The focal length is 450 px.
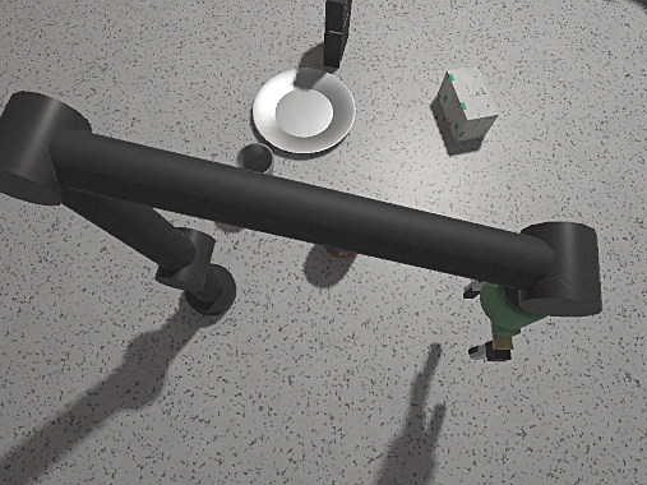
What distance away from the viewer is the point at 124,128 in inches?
36.91

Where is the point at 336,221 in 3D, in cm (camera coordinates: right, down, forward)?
(1.1, -1.8, 39.0)

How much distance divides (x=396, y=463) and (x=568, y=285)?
0.470 metres

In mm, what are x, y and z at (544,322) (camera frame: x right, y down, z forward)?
(391, 141, 826)

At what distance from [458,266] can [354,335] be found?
0.425 metres

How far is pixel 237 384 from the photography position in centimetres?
77.3

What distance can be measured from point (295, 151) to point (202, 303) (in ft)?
1.160

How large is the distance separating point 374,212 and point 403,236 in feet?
0.109

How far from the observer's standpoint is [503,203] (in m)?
0.903

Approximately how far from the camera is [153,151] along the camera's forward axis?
37.9 cm

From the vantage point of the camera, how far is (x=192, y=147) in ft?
3.039

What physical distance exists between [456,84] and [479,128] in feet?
0.324

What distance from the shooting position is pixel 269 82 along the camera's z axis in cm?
96.9

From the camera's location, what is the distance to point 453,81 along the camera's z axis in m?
0.907

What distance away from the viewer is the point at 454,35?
1.047m

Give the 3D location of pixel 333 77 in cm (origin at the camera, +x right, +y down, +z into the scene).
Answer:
(2.2, -36.3, 97.7)

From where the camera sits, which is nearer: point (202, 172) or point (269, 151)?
point (202, 172)

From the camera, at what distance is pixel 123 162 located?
0.365 metres

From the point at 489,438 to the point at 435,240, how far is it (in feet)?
1.664
